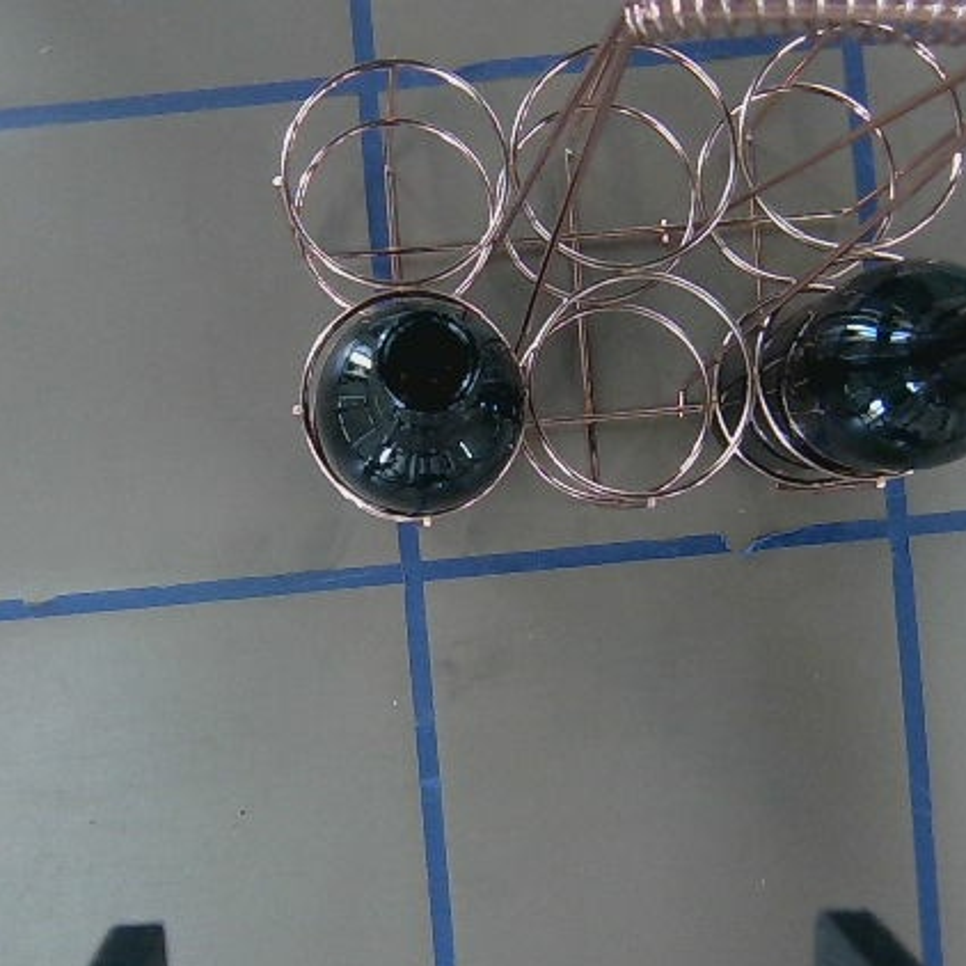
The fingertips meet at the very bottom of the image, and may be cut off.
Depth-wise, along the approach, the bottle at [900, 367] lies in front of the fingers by 18.8 cm.
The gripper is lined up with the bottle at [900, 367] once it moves 14.6 cm right and 10.0 cm up.
